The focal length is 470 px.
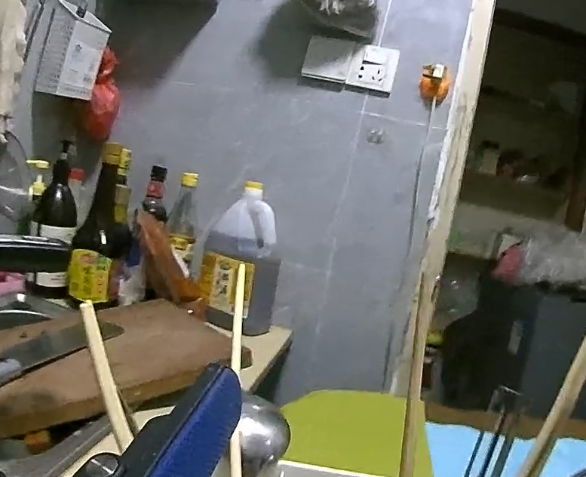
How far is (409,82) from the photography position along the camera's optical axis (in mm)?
799

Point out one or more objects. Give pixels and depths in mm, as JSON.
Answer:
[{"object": "cleaver", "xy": [26, 353], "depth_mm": 468}, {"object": "metal ladle", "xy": [260, 429], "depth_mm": 218}, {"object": "wooden cutting board", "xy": [163, 341], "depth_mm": 546}]

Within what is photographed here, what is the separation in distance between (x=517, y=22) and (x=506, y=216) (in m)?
0.981

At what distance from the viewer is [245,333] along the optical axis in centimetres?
76.8

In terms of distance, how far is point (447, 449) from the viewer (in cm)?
42.6

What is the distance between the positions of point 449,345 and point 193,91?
55.35 inches

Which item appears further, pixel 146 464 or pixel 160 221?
pixel 160 221

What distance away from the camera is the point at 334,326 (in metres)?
0.842

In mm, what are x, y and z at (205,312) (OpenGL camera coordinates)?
(-156, -126, -792)

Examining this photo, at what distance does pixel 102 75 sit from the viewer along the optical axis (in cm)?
82.8

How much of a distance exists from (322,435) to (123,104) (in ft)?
2.504

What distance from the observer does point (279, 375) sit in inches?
34.02

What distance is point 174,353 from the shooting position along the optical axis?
51.1 cm

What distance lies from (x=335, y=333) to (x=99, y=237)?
0.452 meters

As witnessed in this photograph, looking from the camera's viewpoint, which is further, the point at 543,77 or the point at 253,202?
the point at 543,77

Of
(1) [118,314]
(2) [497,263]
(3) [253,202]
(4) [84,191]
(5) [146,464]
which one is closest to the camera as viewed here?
(5) [146,464]

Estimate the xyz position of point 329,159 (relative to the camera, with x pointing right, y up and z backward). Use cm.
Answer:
(6.5, 14.2, -82.9)

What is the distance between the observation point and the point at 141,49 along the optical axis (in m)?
0.893
